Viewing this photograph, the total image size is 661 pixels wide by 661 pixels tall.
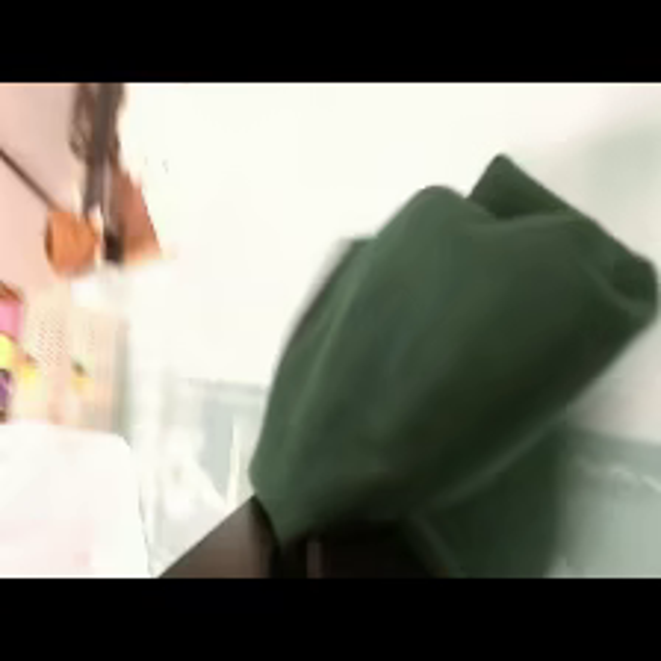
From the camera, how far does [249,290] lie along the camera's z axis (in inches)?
27.39

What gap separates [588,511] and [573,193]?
0.556 ft

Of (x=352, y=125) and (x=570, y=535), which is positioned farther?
(x=352, y=125)

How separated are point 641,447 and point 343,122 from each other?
1.159 ft

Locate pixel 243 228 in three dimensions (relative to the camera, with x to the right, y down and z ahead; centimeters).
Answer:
(-4.6, -14.6, 71.4)

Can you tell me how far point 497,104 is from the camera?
1.339 feet

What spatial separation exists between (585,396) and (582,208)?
100mm

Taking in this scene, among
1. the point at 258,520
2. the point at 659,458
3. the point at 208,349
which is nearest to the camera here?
the point at 258,520

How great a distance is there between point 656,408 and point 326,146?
35.8 cm

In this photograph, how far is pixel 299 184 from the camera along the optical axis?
0.62 meters

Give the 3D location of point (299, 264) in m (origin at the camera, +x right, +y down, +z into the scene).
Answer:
(0.011, -0.094, 0.613)

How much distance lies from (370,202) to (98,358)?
530mm

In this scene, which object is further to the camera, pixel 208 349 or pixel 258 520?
pixel 208 349

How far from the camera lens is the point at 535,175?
0.39 meters

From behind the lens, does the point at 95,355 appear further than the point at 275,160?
Yes

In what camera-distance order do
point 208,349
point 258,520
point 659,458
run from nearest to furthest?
point 258,520 → point 659,458 → point 208,349

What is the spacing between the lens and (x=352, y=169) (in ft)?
1.79

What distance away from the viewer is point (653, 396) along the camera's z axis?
332 millimetres

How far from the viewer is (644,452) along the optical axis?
0.34m

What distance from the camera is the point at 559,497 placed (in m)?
0.36

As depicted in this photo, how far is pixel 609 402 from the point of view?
0.35 meters

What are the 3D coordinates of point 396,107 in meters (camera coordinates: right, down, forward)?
(0.081, -0.190, 0.496)

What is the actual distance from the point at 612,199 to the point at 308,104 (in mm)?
337
